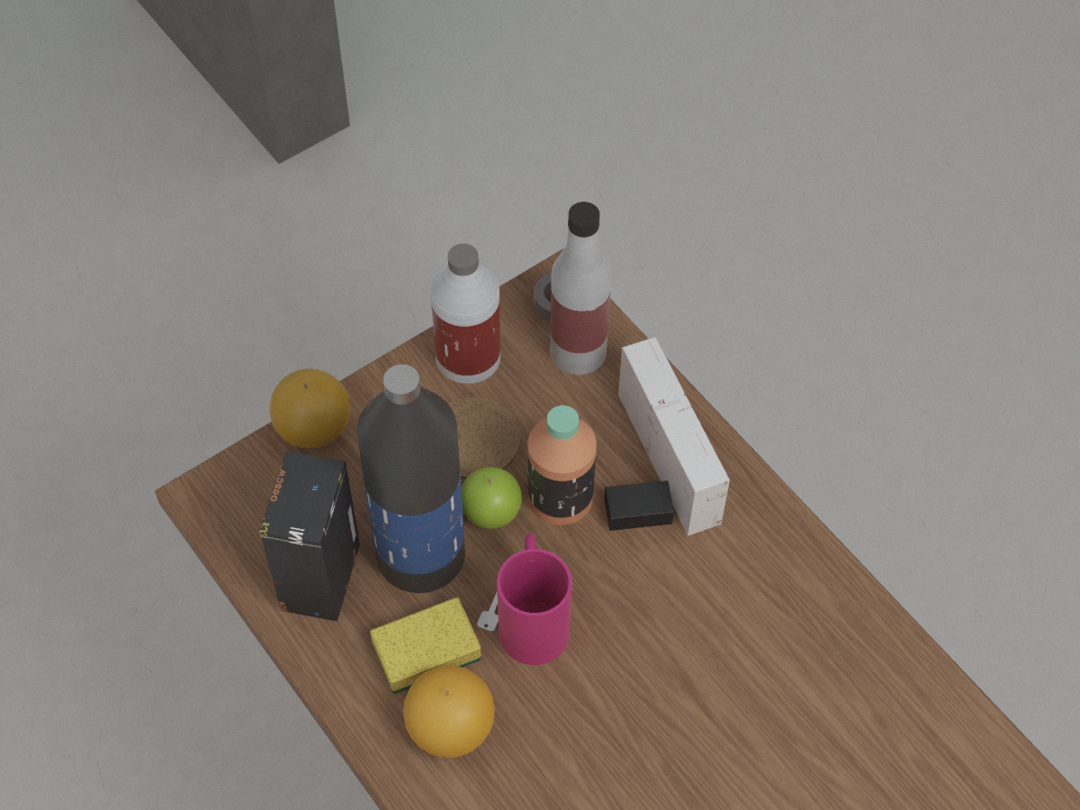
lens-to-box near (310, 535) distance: 1.55 meters
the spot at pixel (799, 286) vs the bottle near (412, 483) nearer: the bottle near (412, 483)
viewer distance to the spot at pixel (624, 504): 1.72 meters
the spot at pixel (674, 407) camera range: 1.71 meters
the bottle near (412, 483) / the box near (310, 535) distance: 0.11 meters
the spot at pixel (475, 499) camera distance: 1.69 meters
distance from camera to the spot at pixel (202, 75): 3.08 meters
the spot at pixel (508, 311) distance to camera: 1.88 meters
